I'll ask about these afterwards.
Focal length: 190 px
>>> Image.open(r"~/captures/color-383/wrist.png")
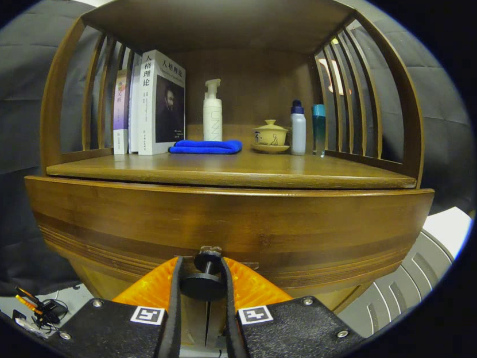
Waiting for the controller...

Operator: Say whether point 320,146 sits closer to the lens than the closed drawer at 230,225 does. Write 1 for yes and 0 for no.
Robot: 0
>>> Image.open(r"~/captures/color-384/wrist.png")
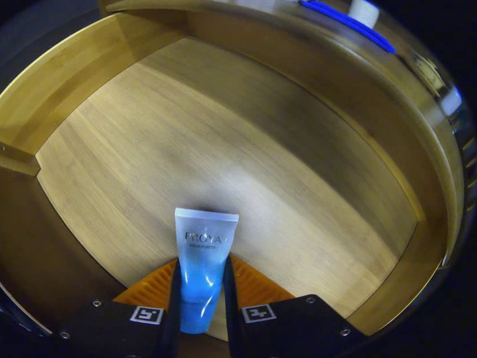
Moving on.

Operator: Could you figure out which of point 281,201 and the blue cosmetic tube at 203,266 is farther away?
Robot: point 281,201
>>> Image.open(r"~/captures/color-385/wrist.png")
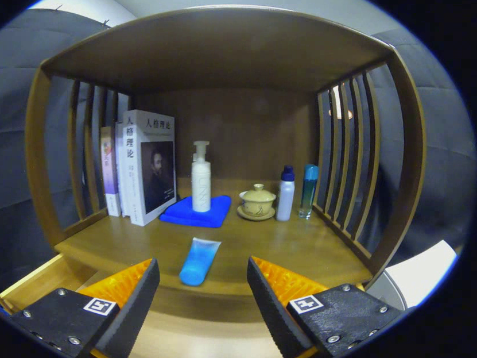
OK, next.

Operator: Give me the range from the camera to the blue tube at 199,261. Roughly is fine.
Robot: 22 centimetres
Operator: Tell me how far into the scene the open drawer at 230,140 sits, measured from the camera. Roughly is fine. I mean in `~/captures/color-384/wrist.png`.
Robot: 17 centimetres
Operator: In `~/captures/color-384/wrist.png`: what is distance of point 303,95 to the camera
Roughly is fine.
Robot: 20 centimetres
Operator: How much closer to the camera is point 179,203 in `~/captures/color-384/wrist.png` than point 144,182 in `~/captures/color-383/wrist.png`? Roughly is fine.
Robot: 3 centimetres
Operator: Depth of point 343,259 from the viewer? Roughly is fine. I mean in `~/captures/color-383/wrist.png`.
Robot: 15 centimetres
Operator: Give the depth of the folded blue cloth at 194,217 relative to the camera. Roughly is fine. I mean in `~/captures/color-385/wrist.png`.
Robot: 38 centimetres
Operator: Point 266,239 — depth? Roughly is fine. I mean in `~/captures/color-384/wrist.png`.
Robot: 15 centimetres
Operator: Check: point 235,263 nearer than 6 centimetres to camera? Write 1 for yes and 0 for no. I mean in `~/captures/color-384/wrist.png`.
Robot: 0
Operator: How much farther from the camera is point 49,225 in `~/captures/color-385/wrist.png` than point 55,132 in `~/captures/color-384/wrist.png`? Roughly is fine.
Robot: 5 centimetres
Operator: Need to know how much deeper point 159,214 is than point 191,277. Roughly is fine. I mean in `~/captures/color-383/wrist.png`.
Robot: 3 centimetres
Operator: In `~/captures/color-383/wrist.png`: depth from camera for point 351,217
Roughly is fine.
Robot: 14 centimetres
